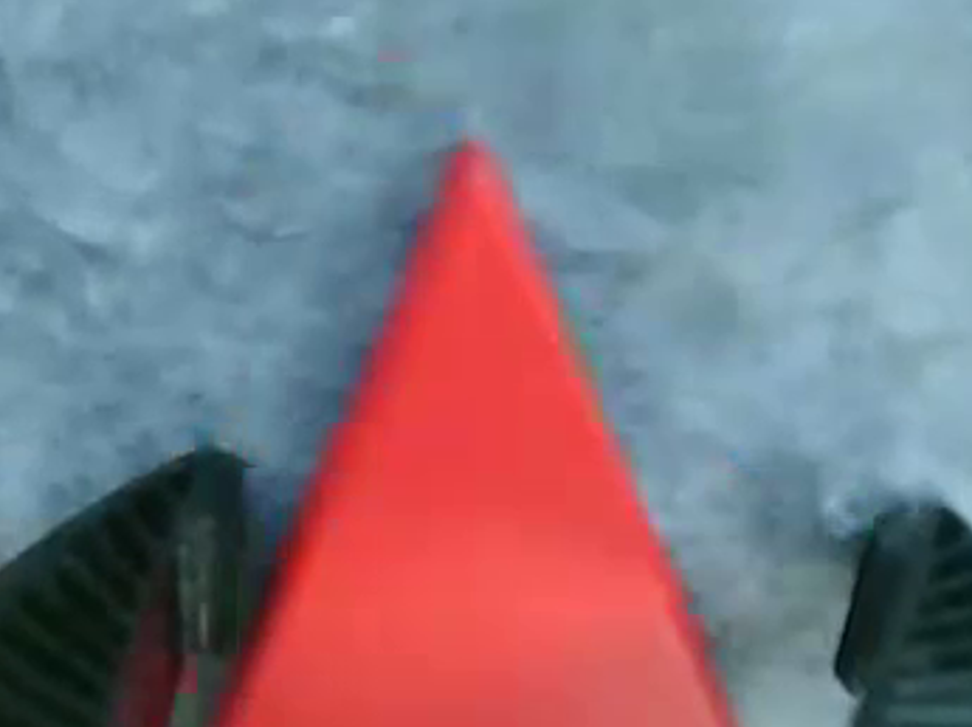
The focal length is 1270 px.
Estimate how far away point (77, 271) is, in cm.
10.4
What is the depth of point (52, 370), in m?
0.108
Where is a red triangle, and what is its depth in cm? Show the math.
Position in the image: (477, 686)
Edges: (298, 527), (727, 713)
Span in the image = √((727 - 298)² + (713 - 527)²) = 468 px
Real span ≈ 4.1 cm
Depth = focal length × real span / span in the image = 1270 × 4.1 / 468 = 11.1 cm
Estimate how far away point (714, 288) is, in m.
0.103
